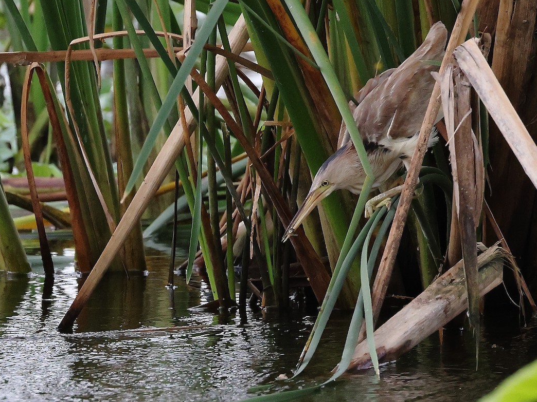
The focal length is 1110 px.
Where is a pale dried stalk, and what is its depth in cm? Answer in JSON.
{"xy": [148, 186], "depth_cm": 151.9}
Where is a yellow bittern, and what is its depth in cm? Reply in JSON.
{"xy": [380, 125], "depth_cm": 143.0}
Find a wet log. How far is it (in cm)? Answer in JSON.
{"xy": [430, 310], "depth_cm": 131.1}
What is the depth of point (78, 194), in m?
1.99
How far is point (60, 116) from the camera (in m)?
1.87
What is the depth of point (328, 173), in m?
1.39
